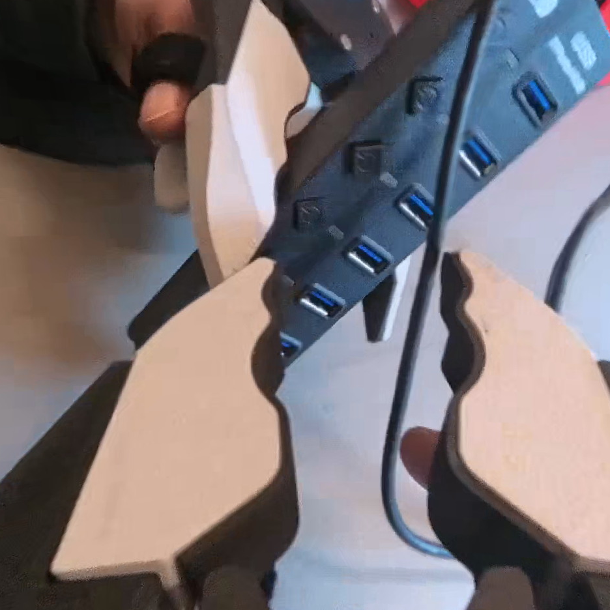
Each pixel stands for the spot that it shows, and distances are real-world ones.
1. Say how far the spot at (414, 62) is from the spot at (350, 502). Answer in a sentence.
A straight line from the spot at (414, 62) to the spot at (350, 502) would be 168 mm long.
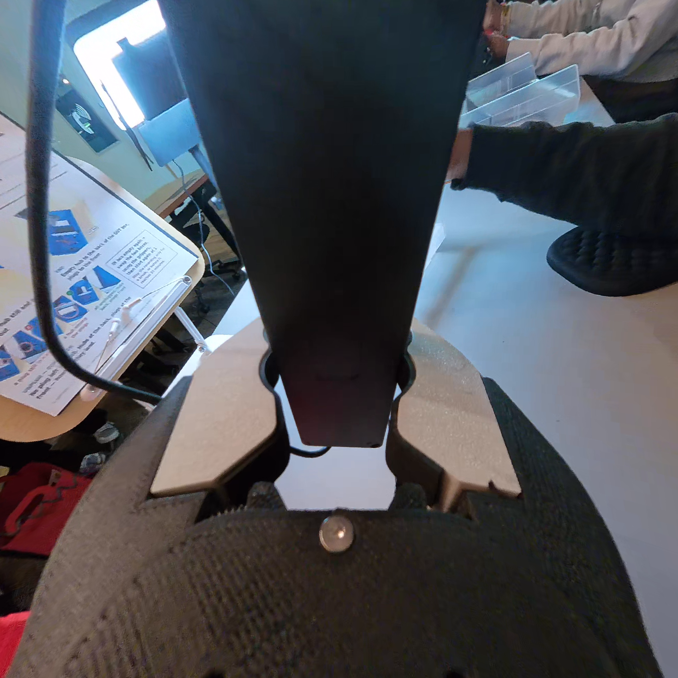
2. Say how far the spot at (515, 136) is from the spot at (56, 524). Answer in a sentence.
A straight line from the spot at (515, 136) to the spot at (56, 524) would be 1985 mm long.
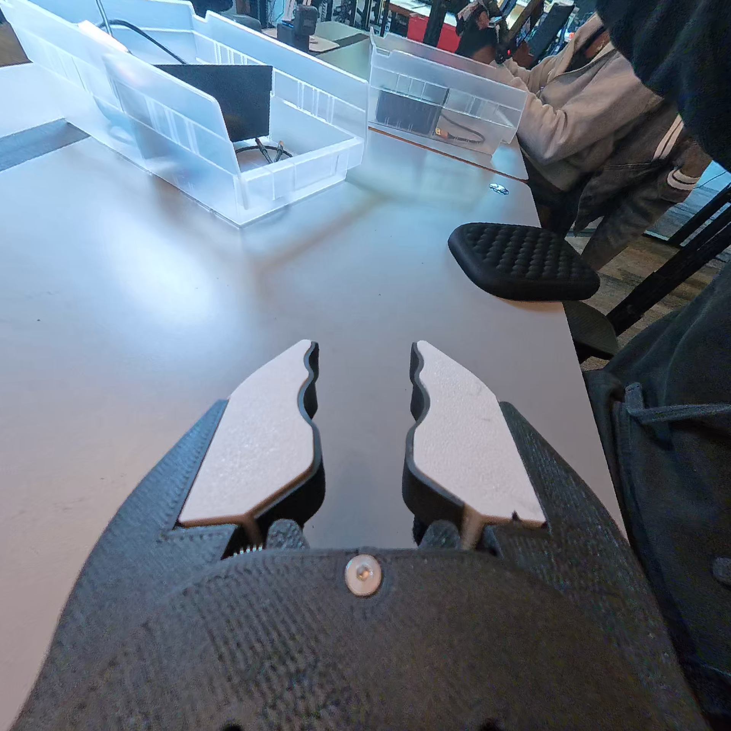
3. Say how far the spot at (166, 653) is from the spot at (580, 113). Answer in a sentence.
A straight line from the spot at (166, 653) to the spot at (580, 113) would be 1078 mm long.
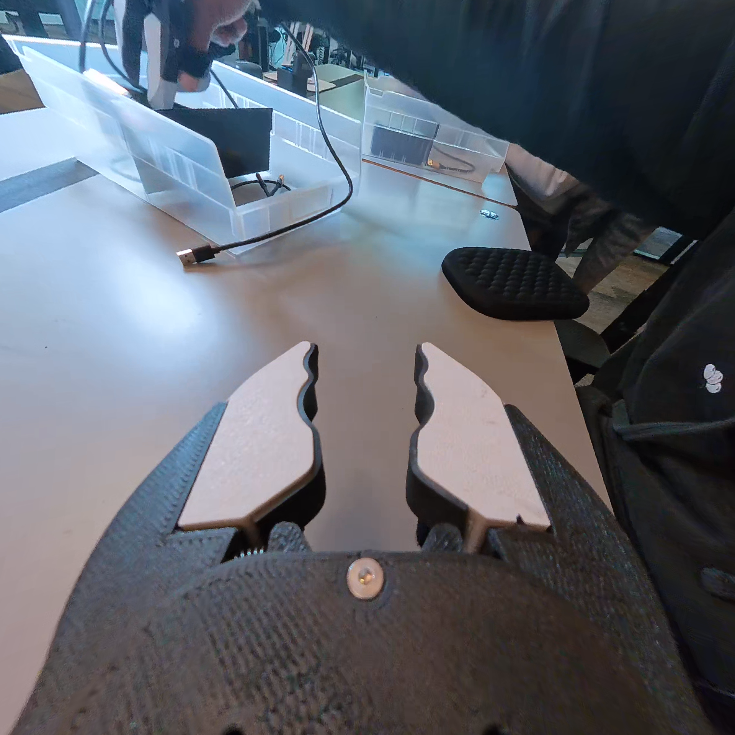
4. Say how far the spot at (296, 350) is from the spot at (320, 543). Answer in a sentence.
A straight line from the spot at (296, 350) to the spot at (320, 543) would be 114 mm long.
